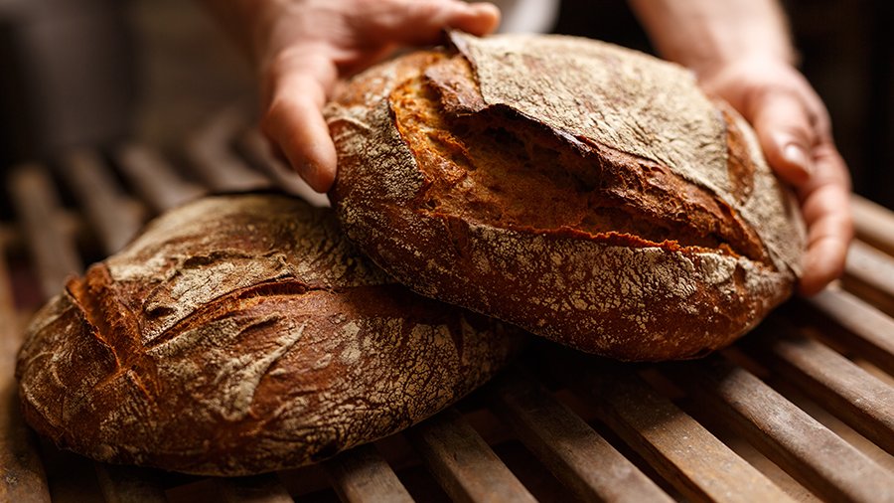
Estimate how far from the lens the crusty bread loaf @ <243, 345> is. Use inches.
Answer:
24.8 in
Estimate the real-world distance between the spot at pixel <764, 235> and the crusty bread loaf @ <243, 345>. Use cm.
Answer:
28.4 cm
